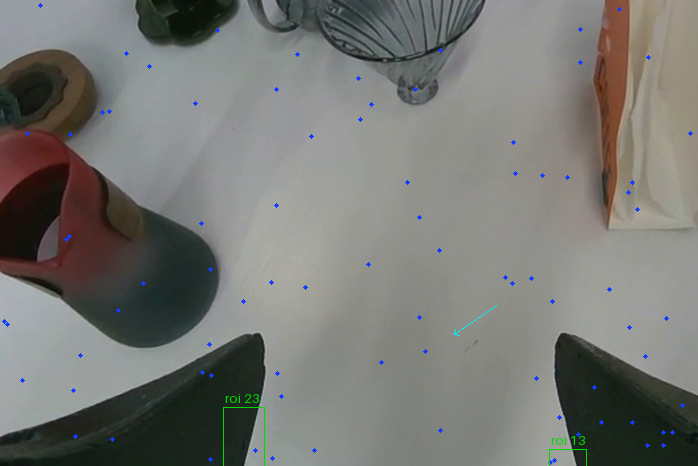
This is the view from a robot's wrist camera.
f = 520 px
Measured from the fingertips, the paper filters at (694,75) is 0.221 m away.
